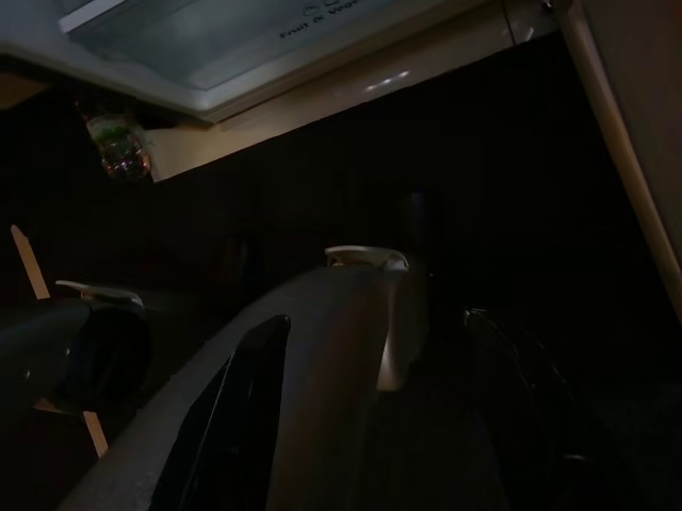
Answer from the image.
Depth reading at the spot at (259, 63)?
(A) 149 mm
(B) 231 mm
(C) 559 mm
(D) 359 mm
(C)

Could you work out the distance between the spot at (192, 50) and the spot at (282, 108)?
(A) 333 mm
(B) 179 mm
(B)

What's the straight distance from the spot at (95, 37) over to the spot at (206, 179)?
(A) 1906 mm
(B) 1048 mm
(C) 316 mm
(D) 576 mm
(C)

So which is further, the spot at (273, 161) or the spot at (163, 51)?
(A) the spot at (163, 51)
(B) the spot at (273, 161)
(B)

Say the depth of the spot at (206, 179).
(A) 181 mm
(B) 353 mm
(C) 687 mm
(C)

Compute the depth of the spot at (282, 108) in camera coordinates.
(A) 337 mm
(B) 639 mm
(B)

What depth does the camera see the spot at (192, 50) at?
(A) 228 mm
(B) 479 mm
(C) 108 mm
(B)

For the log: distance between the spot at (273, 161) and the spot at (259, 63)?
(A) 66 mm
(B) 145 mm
(B)

